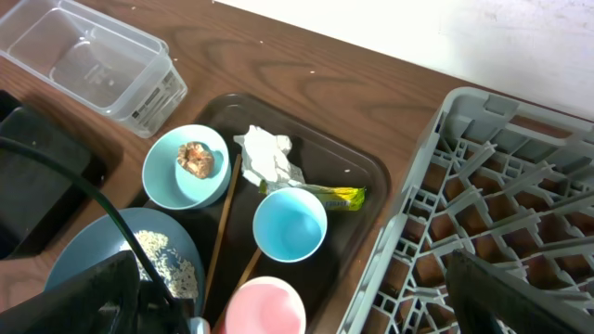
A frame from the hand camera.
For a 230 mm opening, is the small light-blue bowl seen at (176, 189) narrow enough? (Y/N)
Y.
